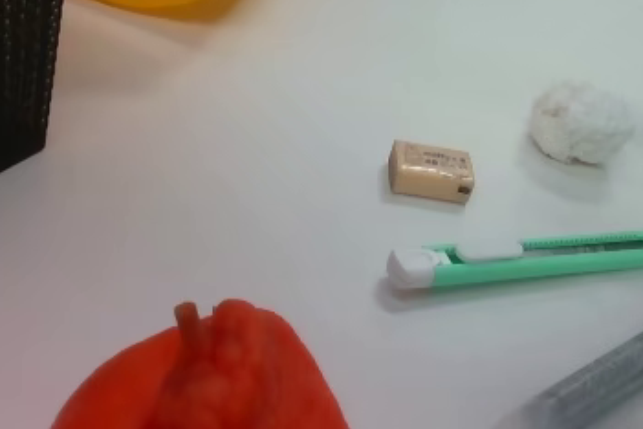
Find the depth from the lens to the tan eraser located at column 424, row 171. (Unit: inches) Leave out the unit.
17.2
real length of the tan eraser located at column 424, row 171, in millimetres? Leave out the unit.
33
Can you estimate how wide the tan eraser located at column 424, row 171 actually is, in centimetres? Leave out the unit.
2.1
